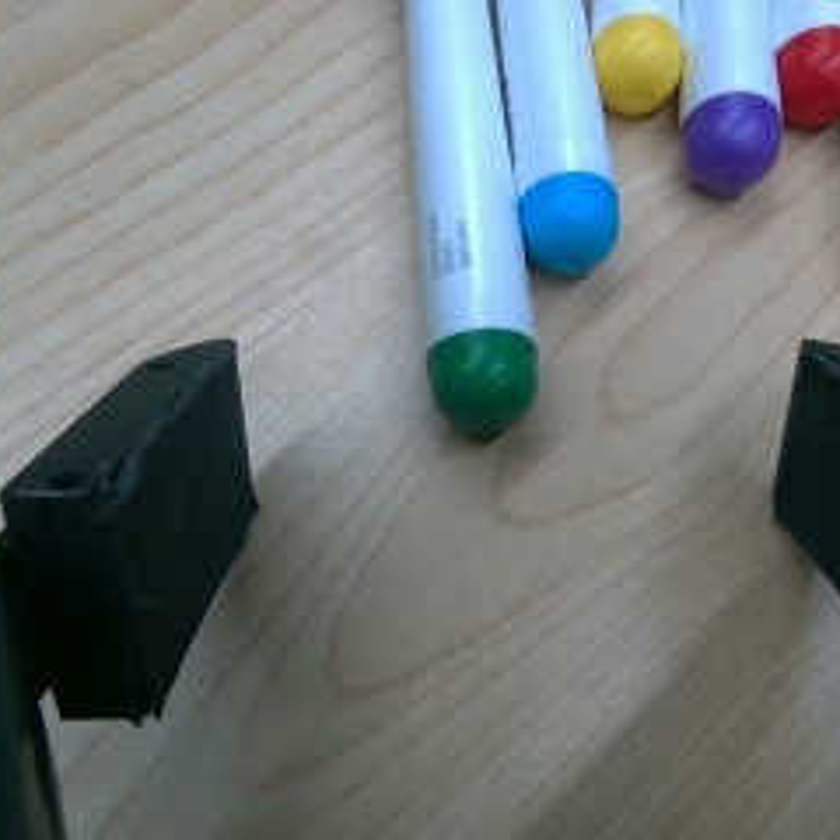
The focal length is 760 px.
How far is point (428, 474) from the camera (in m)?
0.104
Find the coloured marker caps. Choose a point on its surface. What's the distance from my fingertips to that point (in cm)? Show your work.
Where the fingertips would meet: pixel (502, 386), depth ≈ 10.8 cm
Coloured marker caps: pixel (488, 372), depth ≈ 9.6 cm
Forward = object depth − fingertip depth = 9.6 − 10.8 = -1.2 cm
Right of the fingertips ≈ -0.2 cm
Down from the fingertips ≈ -0.1 cm
Straight-line distance = √(forward² + right² + down²) = √((-1.2)² + (-0.2)² + (-0.1)²) = 1.2 cm
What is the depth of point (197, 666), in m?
0.094
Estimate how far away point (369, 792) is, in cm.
8.8
